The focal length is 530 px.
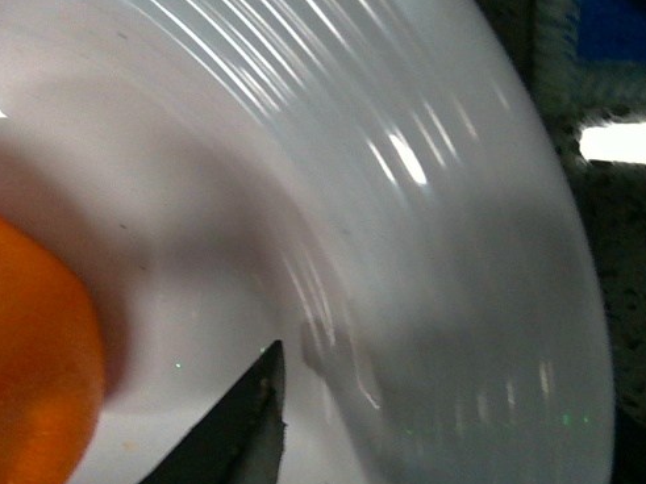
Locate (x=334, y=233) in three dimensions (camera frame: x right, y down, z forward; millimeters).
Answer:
(2, -1, 84)

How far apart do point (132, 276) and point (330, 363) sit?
45 millimetres

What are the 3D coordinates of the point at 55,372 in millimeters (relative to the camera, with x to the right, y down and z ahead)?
(-50, 24, 100)

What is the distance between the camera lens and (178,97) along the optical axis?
87 millimetres

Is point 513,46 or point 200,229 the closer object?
point 513,46

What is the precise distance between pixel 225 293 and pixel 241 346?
12 millimetres

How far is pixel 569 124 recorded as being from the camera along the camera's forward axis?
0.078 m

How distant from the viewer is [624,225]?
0.085 metres

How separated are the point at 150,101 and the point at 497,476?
0.085 metres

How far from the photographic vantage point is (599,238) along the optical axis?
8.6 cm

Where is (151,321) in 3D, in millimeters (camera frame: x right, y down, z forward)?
(-36, 17, 113)

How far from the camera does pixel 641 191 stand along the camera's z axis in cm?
8.2

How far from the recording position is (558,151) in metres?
0.080

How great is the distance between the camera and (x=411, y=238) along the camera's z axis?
7.5 centimetres

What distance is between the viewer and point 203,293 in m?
0.107

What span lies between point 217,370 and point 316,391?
0.023 metres

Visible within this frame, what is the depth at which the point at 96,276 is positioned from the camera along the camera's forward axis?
0.367 feet

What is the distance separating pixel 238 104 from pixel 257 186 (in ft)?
0.055

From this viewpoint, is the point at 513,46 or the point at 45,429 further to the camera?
the point at 45,429

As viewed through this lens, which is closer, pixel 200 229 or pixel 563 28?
pixel 563 28

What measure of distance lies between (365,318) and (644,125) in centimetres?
5.4
